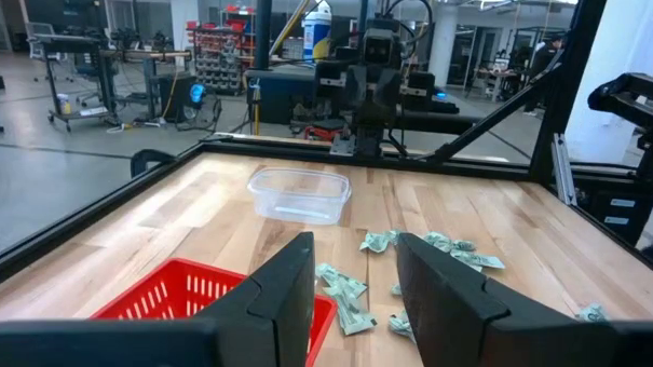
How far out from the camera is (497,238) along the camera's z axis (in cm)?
48.3

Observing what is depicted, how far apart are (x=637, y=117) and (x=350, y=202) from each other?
2.022ft

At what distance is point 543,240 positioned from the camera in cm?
48.9

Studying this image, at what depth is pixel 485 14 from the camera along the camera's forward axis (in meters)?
3.38

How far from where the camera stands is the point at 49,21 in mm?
3369

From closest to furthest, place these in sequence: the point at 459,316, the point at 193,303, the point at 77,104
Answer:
the point at 459,316
the point at 193,303
the point at 77,104

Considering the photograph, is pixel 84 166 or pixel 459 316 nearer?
pixel 459 316

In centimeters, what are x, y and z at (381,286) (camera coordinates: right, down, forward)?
(5.6, 10.5, 35.4)

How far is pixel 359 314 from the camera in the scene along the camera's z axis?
0.991 ft

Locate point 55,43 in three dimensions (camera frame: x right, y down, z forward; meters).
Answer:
(-2.338, -1.207, 2.988)

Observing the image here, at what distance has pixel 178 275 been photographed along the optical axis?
0.955ft

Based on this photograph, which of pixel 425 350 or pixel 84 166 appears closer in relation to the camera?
pixel 425 350

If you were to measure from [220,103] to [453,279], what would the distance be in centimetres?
383.2

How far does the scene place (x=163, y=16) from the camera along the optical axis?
13.018 ft

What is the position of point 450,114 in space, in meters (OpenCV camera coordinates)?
(0.383, -0.212, 1.080)

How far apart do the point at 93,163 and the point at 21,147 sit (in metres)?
0.71

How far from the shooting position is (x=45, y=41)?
292.9 centimetres

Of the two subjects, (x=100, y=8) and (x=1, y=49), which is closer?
(x=100, y=8)

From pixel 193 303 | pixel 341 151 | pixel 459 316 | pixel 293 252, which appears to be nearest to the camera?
pixel 459 316

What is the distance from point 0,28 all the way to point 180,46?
6.824 ft

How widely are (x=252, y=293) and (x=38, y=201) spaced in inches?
101.26

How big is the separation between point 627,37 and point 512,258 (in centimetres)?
344.3

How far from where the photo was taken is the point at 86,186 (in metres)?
2.22
